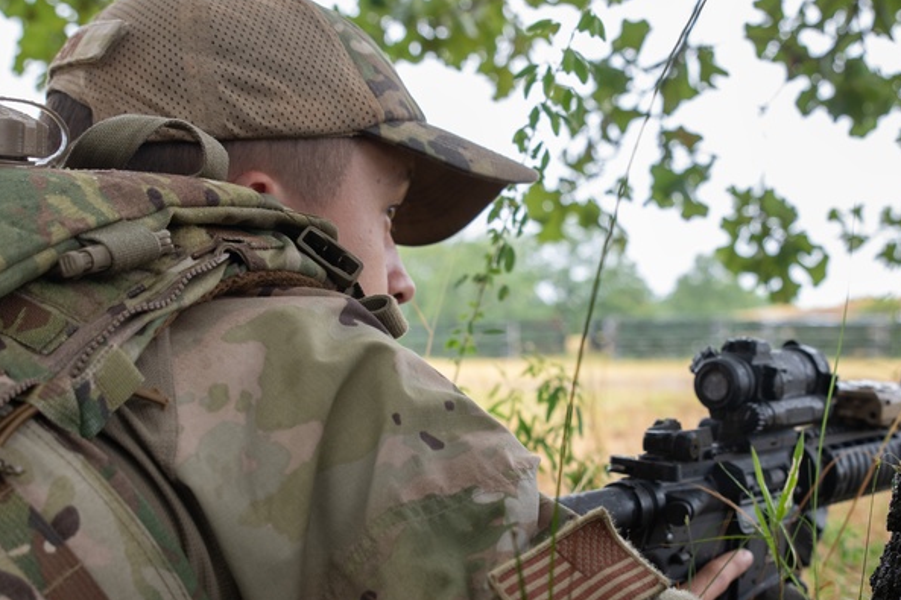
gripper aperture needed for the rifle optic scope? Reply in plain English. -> Around 2.7 in, I'd say.
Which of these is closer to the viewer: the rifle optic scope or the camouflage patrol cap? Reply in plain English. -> The camouflage patrol cap sits closer.
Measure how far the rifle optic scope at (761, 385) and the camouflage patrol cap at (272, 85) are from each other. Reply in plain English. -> Straight line: 17.6 in.
